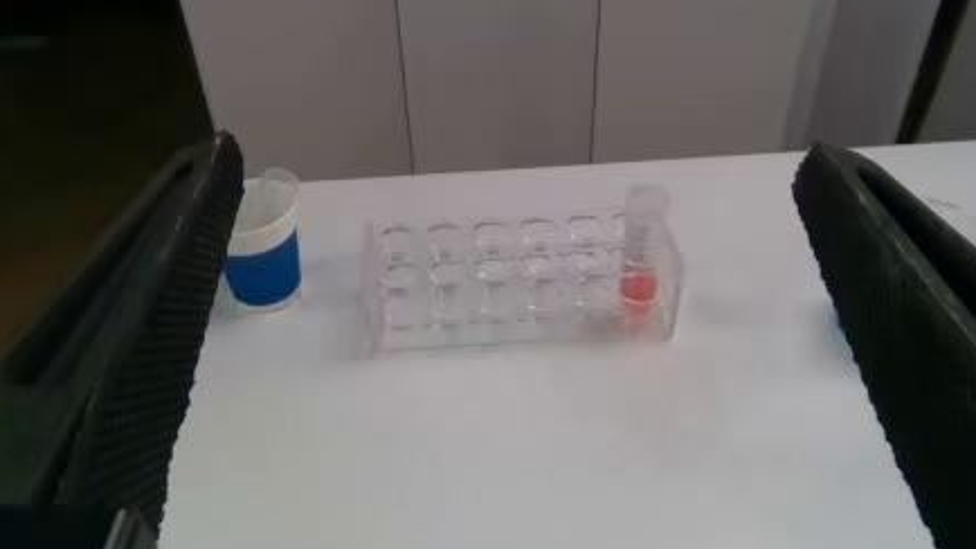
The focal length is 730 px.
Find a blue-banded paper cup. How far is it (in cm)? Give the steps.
Location: (261, 264)
Endpoints: (263, 174), (263, 311)
Size in pixels = 311 - 174 = 137 px
Real size ≈ 11.4 cm
Depth = focal length · real size / size in pixels = 730 · 11.4 / 137 = 60.7 cm
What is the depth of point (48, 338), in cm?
7.9
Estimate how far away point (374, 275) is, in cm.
54.3
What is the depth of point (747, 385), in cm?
51.8
